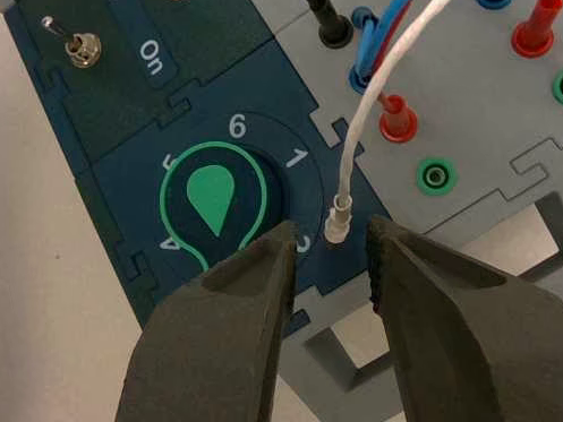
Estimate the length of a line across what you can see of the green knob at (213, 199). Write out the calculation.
Physical span ≈ 4.3 cm
Endpoints: (168, 233), (262, 163)
Apparent span = √((262 − 168)² + (233 − 163)²) = 117 px
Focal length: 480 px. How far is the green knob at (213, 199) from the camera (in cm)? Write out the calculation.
Depth = focal length × physical span / apparent span = 480 × 4.3 / 117 = 17.6 cm
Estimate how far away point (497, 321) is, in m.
0.08
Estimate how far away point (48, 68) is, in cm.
22.5
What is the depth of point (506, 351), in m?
0.07
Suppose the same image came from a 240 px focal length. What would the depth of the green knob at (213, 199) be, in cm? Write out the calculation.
Depth = focal length × physical span / apparent span = 240 × 4.3 / 117 = 8.8 cm
